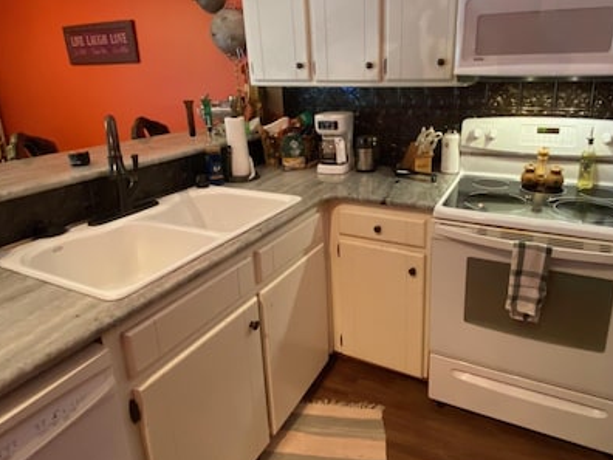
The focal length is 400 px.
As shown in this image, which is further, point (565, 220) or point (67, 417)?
point (565, 220)

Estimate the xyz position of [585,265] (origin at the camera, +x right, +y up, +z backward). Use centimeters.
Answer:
(95, -12, -126)

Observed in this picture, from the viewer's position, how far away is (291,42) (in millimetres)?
1920

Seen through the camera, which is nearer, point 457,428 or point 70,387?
point 70,387

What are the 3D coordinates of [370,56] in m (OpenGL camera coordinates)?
(0.30, 0.81, -1.75)

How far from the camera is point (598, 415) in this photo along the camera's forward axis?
1432 millimetres

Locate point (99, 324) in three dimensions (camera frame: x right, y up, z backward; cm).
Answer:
(-42, -19, -95)

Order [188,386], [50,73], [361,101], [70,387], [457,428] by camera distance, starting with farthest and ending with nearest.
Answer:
1. [50,73]
2. [361,101]
3. [457,428]
4. [188,386]
5. [70,387]

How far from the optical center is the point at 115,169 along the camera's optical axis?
1.55 meters

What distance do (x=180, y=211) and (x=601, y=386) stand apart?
176 cm

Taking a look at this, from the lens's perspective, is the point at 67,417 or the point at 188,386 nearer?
the point at 67,417

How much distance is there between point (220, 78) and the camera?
2.87 m

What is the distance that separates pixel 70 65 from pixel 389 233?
3540mm

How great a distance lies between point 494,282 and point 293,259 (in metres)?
0.77

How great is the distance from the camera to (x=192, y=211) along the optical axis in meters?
1.84

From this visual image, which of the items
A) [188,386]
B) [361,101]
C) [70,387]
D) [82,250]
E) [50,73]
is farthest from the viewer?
[50,73]

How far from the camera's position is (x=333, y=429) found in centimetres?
180

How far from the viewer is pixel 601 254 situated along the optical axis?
3.97 feet

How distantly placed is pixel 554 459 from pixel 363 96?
183 cm

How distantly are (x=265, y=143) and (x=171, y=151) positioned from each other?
55cm

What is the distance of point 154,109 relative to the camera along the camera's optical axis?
3.37 meters

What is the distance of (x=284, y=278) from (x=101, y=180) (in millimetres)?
744

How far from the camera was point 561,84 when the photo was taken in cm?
161
